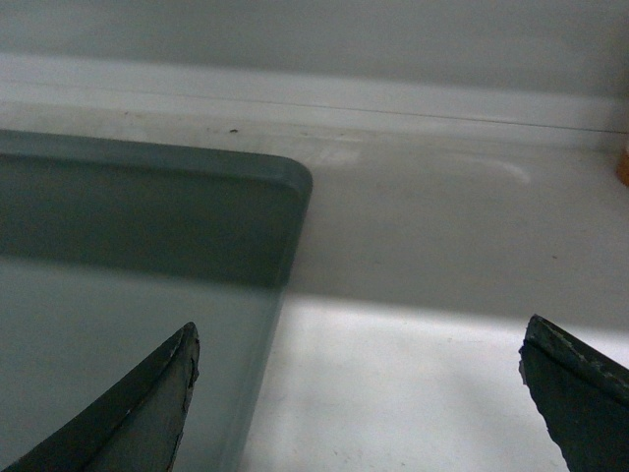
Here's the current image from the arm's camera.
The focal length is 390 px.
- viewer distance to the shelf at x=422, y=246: 10.0 inches
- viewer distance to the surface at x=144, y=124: 14.5 inches
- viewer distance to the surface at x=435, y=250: 9.9 inches
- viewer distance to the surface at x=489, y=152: 13.6 inches
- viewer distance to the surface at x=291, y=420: 6.6 inches
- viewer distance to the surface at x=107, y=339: 7.5 inches
